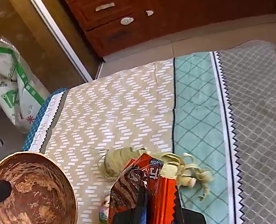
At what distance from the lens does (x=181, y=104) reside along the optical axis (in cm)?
40.0

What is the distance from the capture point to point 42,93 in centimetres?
117.9

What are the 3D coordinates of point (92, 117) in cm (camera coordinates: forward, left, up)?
(47.5, 9.3, -1.0)

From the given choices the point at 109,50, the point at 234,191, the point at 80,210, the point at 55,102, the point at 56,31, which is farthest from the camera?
the point at 109,50

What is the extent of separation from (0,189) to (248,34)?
1.421 meters

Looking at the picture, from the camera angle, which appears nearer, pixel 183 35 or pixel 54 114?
pixel 54 114

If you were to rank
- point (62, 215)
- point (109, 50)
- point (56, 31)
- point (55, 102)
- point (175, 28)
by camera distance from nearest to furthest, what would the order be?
point (62, 215) < point (55, 102) < point (56, 31) < point (175, 28) < point (109, 50)

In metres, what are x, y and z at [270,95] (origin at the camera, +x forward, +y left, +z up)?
(0.333, -0.212, 0.032)

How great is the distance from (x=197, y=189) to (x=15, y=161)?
0.731 ft

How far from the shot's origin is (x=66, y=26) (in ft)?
4.335

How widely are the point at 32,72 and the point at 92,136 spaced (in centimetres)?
89.3

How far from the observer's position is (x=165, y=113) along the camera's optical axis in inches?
15.54

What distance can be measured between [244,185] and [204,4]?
1241mm

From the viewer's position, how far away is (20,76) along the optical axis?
1042 millimetres

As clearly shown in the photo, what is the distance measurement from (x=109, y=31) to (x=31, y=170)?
1336mm

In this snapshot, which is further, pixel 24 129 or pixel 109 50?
pixel 109 50

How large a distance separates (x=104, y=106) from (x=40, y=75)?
0.870 m

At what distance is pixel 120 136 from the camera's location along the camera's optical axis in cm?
40.5

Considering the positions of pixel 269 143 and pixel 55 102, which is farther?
pixel 55 102

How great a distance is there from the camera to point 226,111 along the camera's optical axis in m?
0.350

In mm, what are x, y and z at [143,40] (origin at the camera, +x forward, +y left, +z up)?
(1454, -26, 458)

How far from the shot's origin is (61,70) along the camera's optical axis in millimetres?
1207

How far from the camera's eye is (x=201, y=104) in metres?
0.380
